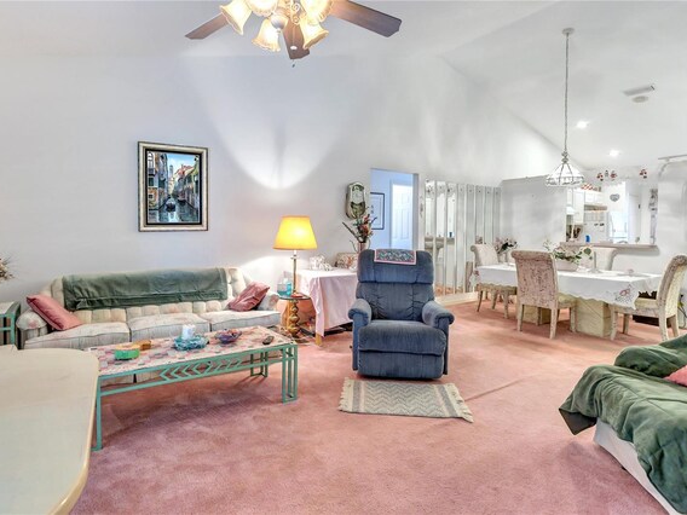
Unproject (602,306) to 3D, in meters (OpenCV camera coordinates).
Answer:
(2.86, 0.54, 4.81)

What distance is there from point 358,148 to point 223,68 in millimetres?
1942

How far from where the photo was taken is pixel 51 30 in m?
3.16

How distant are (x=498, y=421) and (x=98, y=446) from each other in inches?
92.8

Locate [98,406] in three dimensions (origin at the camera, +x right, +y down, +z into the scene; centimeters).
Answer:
(-128, 78, 218)

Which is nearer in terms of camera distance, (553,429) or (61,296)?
(553,429)

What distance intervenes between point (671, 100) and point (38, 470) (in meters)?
7.57

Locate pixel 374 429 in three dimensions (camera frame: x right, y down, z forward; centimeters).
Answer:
(18, 104, 257)

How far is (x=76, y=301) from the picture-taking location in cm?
353

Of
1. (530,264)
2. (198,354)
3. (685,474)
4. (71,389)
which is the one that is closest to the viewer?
(71,389)

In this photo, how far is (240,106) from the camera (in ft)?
15.2

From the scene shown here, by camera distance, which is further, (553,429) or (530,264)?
(530,264)

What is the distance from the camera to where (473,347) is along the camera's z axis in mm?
4329

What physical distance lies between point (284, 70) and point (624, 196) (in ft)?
19.9

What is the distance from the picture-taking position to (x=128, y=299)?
12.4ft

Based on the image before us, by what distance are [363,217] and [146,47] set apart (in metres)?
3.04

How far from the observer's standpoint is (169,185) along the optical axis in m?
4.21

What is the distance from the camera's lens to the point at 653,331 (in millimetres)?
5066

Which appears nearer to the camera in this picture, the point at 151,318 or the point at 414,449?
the point at 414,449

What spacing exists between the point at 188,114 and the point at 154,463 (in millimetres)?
3357

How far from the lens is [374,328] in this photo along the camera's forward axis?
3280 millimetres

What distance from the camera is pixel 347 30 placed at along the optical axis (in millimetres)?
4246

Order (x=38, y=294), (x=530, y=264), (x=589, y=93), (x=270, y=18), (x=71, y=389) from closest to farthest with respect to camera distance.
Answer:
(x=71, y=389), (x=270, y=18), (x=38, y=294), (x=530, y=264), (x=589, y=93)
